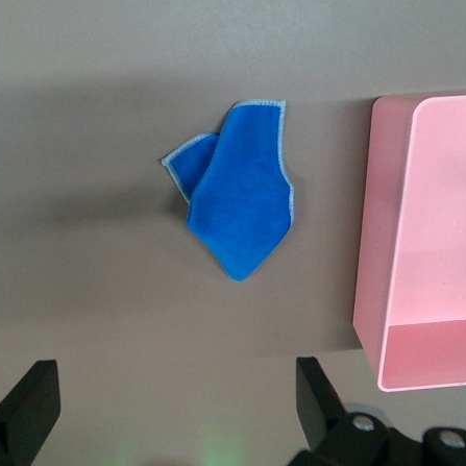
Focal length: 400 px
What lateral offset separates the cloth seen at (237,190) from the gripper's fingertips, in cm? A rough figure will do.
5 centimetres to the right.
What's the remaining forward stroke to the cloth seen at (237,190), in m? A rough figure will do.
0.27 metres.
